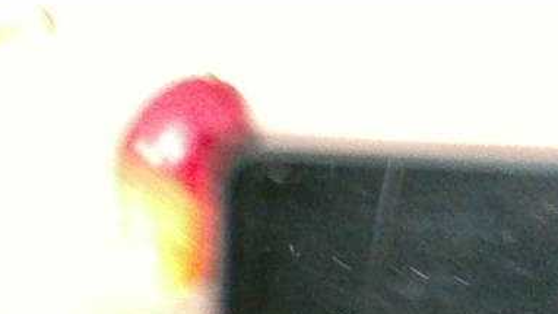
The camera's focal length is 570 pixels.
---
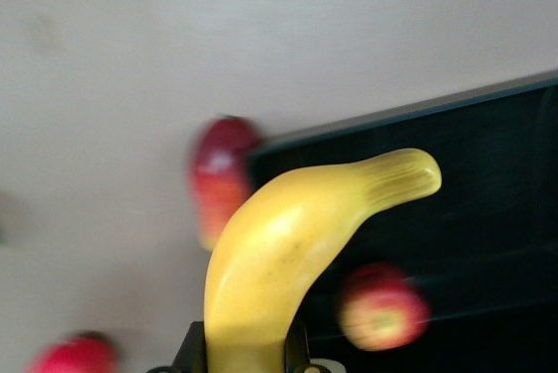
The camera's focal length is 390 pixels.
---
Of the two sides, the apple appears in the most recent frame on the right.
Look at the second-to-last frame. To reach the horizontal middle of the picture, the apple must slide right.
